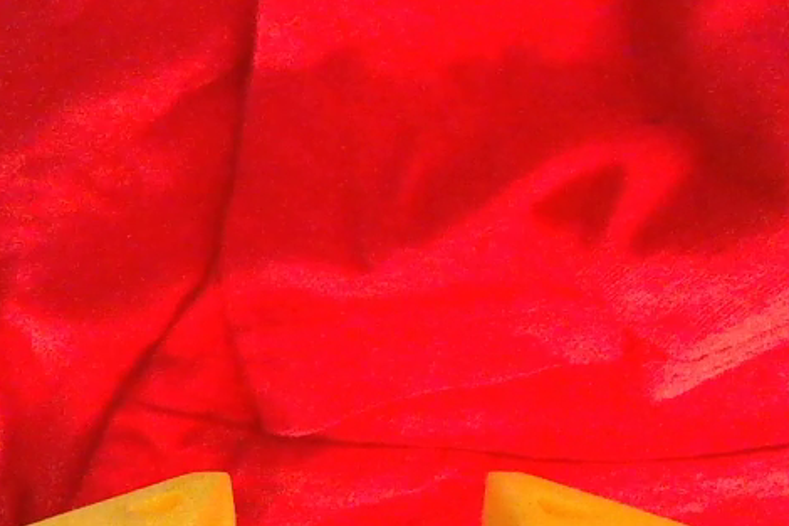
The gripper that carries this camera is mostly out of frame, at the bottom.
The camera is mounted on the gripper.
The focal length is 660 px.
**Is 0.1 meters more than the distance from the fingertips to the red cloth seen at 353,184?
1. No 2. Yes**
2.

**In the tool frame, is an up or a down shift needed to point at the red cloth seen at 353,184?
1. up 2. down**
1.

